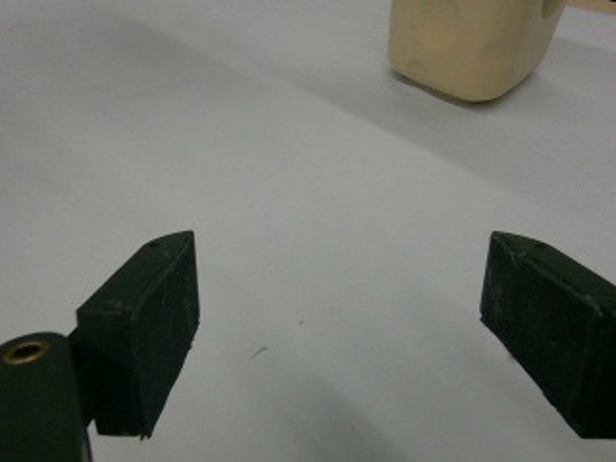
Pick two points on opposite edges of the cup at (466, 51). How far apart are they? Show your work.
Actual span ~ 9.5 cm
Endpoints: (389, 51), (545, 51)
Apparent span = 545 - 389 = 156 px
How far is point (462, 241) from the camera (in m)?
0.184
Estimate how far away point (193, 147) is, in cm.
24.0
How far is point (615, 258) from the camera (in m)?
0.174
